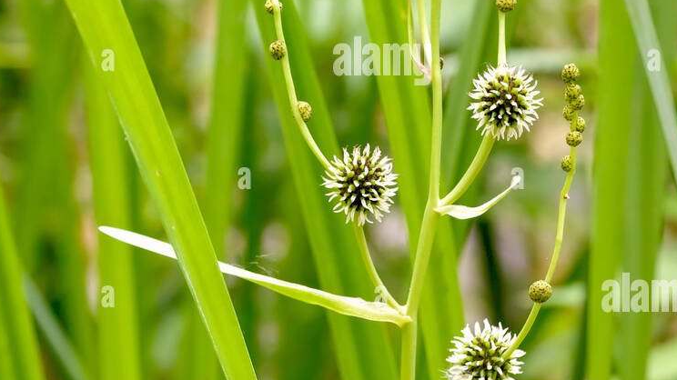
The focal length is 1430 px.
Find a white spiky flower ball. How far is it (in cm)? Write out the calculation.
Position in the image: (504, 101)
Edges: (504, 65), (506, 139)
Size in the image = sqrt((506 - 504)^2 + (139 - 65)^2) = 74 px
Actual size: about 1.9 cm
Distance from the camera = focal length * actual size / size in the image = 1430 * 1.9 / 74 = 36.7 cm
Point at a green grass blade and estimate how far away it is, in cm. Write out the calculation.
Position in the image: (272, 284)
Edges: (100, 227), (403, 321)
Size in the image = sqrt((403 - 100)^2 + (321 - 227)^2) = 317 px
Actual size: about 8.5 cm
Distance from the camera = focal length * actual size / size in the image = 1430 * 8.5 / 317 = 38.3 cm
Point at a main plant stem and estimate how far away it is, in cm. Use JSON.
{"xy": [409, 336], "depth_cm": 37.9}
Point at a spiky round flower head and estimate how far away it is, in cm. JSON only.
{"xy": [483, 362], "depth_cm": 37.2}
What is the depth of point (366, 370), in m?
0.45
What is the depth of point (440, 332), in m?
0.44
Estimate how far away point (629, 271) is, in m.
0.50
